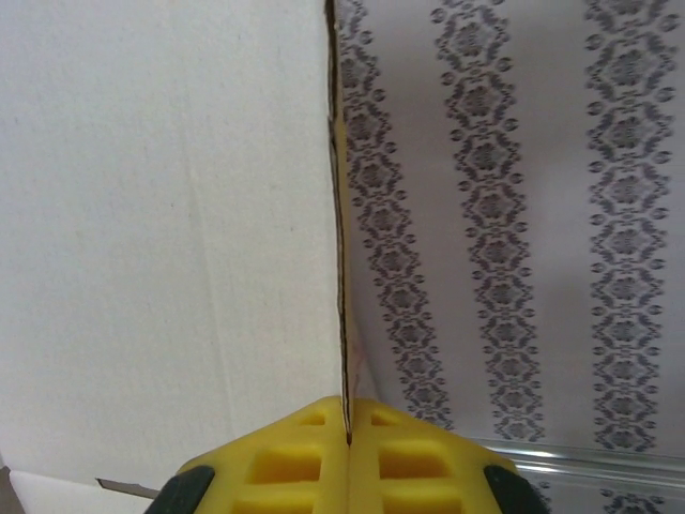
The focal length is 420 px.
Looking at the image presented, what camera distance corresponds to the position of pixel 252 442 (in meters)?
0.072

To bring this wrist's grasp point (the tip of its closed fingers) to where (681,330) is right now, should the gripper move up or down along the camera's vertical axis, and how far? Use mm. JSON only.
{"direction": "down", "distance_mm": 44}

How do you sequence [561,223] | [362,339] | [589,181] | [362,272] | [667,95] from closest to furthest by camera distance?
[667,95] < [589,181] < [561,223] < [362,272] < [362,339]

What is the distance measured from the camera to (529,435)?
627 mm

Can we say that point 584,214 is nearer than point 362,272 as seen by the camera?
Yes

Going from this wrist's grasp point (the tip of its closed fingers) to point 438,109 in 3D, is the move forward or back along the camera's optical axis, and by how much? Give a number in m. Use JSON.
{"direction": "forward", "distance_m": 0.363}

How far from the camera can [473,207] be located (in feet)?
1.622

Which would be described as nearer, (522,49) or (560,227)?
(522,49)

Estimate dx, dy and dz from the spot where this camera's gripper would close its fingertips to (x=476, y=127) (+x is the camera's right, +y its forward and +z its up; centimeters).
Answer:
(14.4, 35.9, 17.9)

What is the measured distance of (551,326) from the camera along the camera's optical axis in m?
0.533

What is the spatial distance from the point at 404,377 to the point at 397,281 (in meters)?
0.174

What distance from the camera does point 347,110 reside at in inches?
19.20

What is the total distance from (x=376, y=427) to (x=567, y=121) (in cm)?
44.3

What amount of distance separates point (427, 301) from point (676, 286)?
0.280 metres

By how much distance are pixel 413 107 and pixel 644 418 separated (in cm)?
50.1

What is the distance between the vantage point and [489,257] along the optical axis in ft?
1.698

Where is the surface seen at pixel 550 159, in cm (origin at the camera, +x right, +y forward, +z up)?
(22.0, 44.2, 10.8)

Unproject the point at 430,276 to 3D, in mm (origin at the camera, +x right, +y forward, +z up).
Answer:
(116, 557, -20)

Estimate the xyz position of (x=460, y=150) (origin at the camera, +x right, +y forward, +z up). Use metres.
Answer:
(0.132, 0.468, 0.124)

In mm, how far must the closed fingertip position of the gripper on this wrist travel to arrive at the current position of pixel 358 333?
551

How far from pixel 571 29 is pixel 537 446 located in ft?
1.814

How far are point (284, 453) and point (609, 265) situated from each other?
1.674ft

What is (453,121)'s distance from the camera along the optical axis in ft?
1.499

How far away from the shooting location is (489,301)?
0.546 metres

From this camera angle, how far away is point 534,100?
0.422 metres

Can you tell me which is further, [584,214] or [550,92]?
[584,214]

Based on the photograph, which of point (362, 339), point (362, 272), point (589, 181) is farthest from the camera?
point (362, 339)
